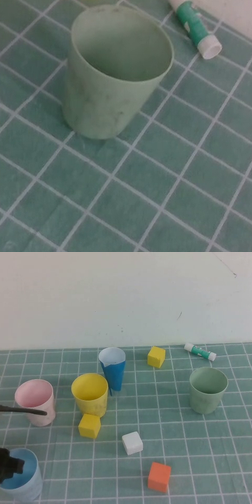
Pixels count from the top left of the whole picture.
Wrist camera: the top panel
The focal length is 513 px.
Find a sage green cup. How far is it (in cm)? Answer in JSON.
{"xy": [119, 69], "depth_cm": 44.2}
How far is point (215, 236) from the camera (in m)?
0.428
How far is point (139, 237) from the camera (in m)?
0.410
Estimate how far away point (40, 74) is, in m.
0.470
